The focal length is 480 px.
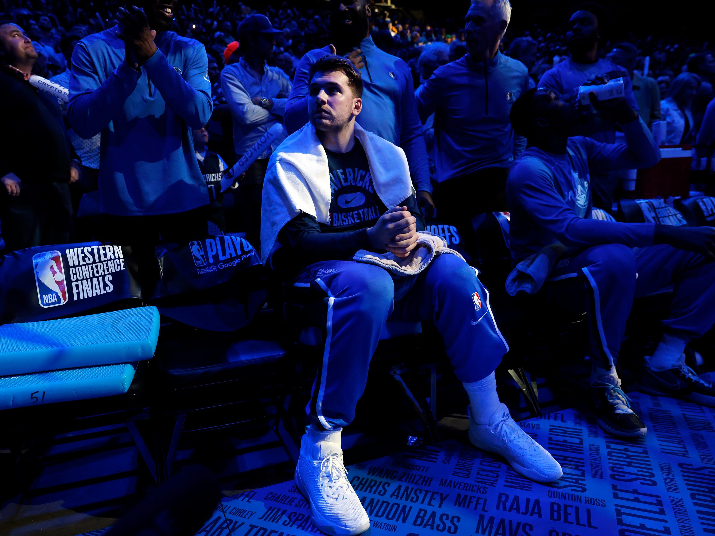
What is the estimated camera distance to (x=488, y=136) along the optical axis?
293 cm

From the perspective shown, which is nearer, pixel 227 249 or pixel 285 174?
pixel 285 174

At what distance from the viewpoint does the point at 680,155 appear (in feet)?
12.3

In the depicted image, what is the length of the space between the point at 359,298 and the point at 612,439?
51.1 inches

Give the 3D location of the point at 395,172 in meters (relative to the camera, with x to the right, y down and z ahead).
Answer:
(0.16, -0.41, 2.07)

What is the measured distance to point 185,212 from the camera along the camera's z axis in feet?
7.47

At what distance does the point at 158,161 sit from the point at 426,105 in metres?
1.70

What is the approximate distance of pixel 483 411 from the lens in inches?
73.6

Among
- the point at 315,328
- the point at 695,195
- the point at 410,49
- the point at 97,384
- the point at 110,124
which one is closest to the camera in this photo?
the point at 97,384

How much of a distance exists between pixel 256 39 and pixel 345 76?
1800 millimetres

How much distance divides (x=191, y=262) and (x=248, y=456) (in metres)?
0.87

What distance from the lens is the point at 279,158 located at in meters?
1.92

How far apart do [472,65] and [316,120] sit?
146cm

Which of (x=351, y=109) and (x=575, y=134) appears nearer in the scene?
(x=351, y=109)

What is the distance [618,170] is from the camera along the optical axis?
2684 mm

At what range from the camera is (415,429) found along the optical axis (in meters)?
2.19

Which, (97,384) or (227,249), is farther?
(227,249)

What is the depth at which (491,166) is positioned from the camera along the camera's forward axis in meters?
2.94

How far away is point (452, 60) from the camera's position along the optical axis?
15.6ft

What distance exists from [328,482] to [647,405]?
168 cm

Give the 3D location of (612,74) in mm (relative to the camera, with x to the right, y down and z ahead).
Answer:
(1325, -1008, 2499)

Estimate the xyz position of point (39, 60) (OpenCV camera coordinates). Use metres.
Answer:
(-2.63, -1.72, 4.00)

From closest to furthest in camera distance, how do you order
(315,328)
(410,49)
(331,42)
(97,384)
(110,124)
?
(97,384), (315,328), (110,124), (331,42), (410,49)
